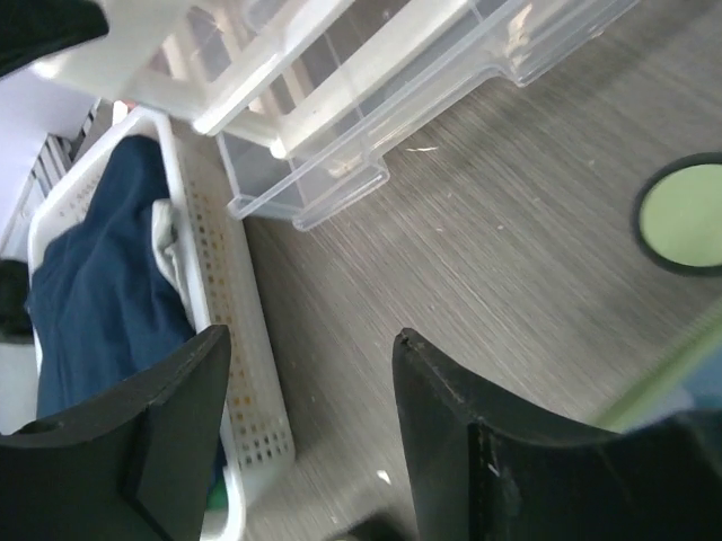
<question>Could you estimate how far the point at (47,211) is from the camera? Reply in plain English.</question>
<answer>Approximately 46.9 centimetres.</answer>
<question>In this image, which is closer: the point at (678,343) or the point at (704,195)? Reply in plain English.</question>
<answer>The point at (704,195).</answer>
<question>I want to know how far the point at (300,203) is from the camera. Reply in plain English.</question>
<answer>Depth: 31.6 centimetres.</answer>
<question>I wonder if the point at (150,276) is further away from the camera than the point at (21,293).</question>
<answer>No</answer>
<question>Please give distance of the point at (47,211) from the point at (678,343). Reply in plain English.</question>
<answer>They're about 53.3 centimetres apart.</answer>
<question>Need depth of the point at (301,324) from the camera. Reply in plain English.</question>
<answer>Approximately 41.1 centimetres.</answer>
